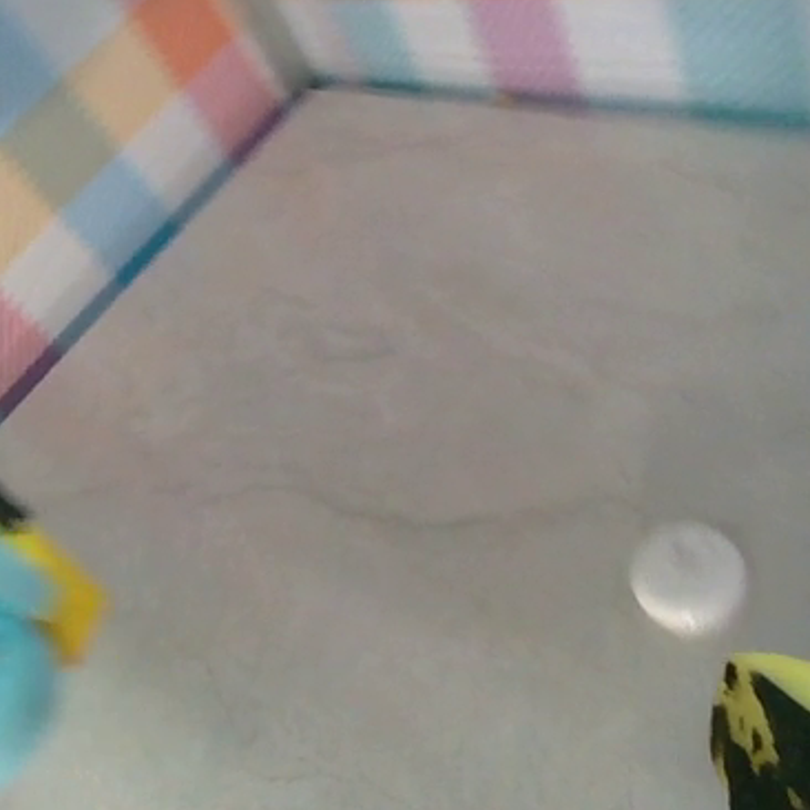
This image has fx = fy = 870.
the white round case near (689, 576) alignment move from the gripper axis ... Right by 0.162 m, then down by 0.176 m
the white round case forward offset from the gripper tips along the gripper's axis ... 0.237 m
